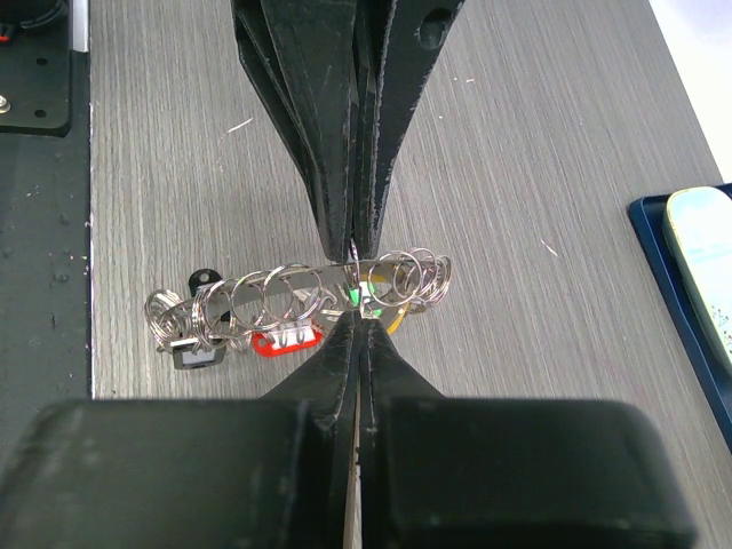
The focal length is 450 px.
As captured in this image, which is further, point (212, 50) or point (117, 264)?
point (212, 50)

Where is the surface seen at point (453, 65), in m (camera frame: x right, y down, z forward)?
(0.086, -0.208, 0.445)

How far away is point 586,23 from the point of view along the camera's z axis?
0.557 metres

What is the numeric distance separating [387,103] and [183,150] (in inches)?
9.87

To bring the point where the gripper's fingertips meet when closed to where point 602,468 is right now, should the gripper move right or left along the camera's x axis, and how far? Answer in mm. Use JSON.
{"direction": "right", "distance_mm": 19}

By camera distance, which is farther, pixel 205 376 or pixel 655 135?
pixel 655 135

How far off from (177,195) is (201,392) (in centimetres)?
13.4

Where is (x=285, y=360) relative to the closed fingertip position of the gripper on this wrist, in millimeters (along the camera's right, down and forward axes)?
(-52, 40, 149)

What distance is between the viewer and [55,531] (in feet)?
0.095

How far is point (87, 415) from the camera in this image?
0.111 feet

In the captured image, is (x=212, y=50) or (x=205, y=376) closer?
(x=205, y=376)

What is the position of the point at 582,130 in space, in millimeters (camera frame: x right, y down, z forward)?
(236, -157, 489)

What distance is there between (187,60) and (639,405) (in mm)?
480

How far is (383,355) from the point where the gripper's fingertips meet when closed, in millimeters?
44

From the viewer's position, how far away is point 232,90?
0.345m

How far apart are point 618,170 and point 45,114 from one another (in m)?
0.526

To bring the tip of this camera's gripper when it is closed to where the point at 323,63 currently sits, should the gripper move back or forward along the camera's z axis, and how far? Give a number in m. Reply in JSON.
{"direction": "back", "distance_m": 0.050}

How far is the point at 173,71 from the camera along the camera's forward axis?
333 millimetres

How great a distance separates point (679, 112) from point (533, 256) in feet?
1.187

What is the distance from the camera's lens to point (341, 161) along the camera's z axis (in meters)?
0.121

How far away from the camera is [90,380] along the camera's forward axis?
0.256 meters

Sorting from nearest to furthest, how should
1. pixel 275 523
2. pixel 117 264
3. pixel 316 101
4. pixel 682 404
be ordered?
1. pixel 275 523
2. pixel 316 101
3. pixel 117 264
4. pixel 682 404

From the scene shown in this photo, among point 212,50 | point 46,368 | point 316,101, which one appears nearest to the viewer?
point 316,101

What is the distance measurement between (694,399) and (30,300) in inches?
21.61

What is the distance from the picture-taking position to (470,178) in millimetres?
407

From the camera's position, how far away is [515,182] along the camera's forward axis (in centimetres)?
42.7

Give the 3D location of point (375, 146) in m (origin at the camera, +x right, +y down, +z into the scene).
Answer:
(0.002, -0.034, 0.119)
